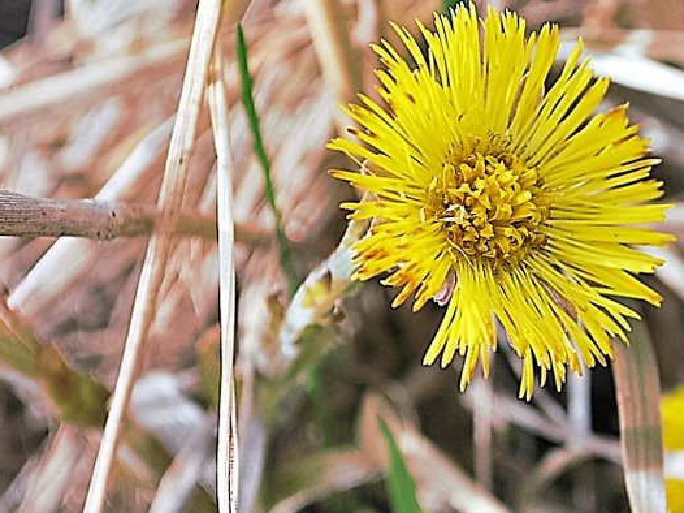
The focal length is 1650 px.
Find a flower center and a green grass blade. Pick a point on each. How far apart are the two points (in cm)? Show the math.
Flower center: pixel (489, 205), depth: about 12.3 cm
Green grass blade: pixel (265, 164), depth: about 13.7 cm
Offset across the image: about 1.9 cm
Depth offset = 13.7 - 12.3 = 1.4 cm
Distance = sqrt(offset across the image^2 + depth offset^2) = sqrt(1.9^2 + 1.4^2) = 2.4 cm
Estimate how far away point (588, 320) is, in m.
0.119
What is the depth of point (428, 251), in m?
0.117
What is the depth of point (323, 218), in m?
0.163
